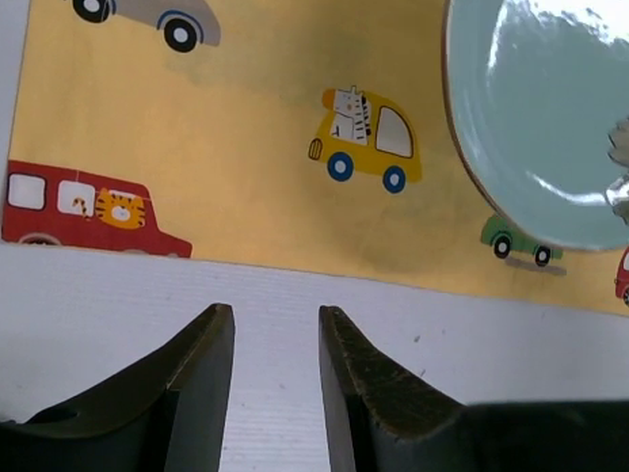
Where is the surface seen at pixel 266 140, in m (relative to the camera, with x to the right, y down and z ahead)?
(-0.029, -0.056, 0.315)

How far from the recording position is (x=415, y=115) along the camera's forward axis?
1.188 feet

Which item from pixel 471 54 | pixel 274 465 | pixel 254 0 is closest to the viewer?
pixel 471 54

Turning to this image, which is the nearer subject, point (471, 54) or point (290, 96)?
point (471, 54)

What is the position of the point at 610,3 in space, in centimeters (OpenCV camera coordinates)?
(14.4, -11.3, 26.5)

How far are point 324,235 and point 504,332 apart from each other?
0.18 meters

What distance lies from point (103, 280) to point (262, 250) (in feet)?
0.30

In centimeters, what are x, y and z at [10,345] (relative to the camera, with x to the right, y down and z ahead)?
(-15.5, 5.5, 26.0)

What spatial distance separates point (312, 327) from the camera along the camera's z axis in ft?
1.11

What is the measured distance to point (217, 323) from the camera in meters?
0.13

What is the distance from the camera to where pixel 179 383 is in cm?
8.8

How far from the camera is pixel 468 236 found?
39.2cm

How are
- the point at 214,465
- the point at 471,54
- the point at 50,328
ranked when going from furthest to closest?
the point at 50,328
the point at 471,54
the point at 214,465

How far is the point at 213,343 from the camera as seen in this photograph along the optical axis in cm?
11.9

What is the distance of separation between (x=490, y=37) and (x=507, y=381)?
28.3 centimetres

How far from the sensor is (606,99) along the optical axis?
27.8 centimetres

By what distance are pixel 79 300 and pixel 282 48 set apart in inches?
7.21

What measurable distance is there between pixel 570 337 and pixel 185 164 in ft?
1.16

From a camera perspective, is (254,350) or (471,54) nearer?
(471,54)

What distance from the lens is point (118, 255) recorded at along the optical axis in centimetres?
28.1

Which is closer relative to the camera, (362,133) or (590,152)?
(590,152)

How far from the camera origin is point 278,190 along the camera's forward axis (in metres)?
0.32

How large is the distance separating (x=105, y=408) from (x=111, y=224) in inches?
8.65
